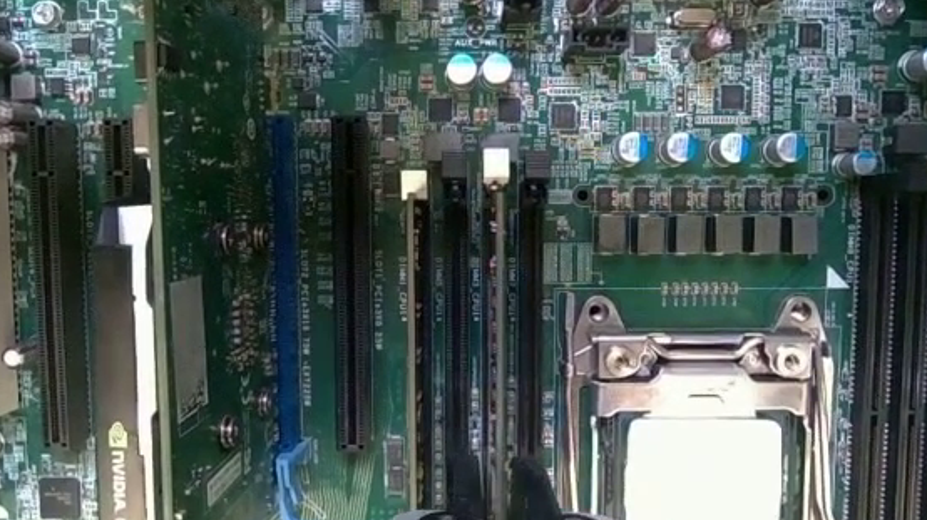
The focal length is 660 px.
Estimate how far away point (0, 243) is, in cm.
17.8
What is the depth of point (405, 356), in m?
0.185
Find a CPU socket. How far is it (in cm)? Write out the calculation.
Position in the image: (700, 443)
Endpoints: (566, 436), (832, 436)
Span in the image = 832 - 566 = 266 px
True span ~ 7.3 cm
Distance = focal length * true span / span in the image = 660 * 7.3 / 266 = 18.1 cm
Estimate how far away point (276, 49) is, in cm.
17.9
